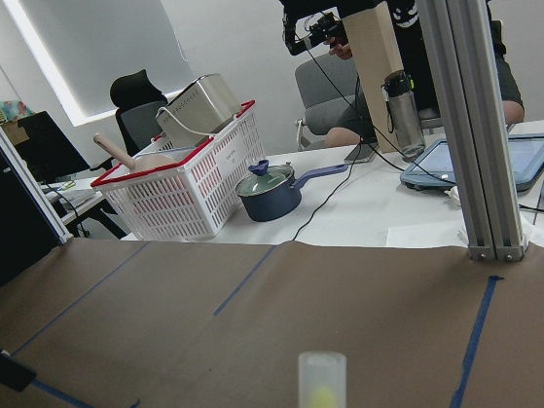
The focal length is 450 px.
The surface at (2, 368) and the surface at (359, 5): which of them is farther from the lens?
The surface at (359, 5).
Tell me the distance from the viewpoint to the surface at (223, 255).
91.0 cm.
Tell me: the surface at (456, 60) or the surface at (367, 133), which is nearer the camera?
The surface at (456, 60).
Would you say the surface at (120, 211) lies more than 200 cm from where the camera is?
No.
